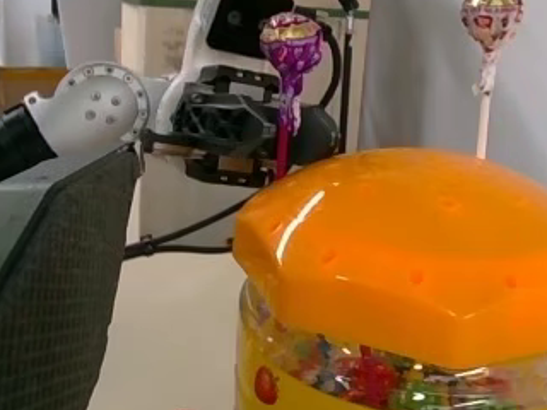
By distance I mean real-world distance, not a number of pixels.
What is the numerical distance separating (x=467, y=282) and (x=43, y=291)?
0.509ft

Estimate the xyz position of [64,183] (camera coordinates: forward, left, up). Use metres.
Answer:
(0.082, 0.024, 0.003)

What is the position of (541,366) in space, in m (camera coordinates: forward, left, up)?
(0.217, -0.086, -0.052)

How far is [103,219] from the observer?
0.305 ft

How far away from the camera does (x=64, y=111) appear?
0.408 metres

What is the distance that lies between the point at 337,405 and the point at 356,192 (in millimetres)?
72

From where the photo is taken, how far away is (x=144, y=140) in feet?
1.292

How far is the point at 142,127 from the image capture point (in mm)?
420

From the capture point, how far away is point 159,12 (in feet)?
3.749

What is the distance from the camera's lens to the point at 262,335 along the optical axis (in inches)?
9.77

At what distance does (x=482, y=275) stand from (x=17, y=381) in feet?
0.533

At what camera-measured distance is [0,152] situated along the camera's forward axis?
402 mm

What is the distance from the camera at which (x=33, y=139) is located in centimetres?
40.6

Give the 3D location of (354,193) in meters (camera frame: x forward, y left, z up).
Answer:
(0.240, -0.029, 0.005)

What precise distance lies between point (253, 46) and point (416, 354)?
22.0 centimetres

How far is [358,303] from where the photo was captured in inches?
8.45

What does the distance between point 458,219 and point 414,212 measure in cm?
1.5

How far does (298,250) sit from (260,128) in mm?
94
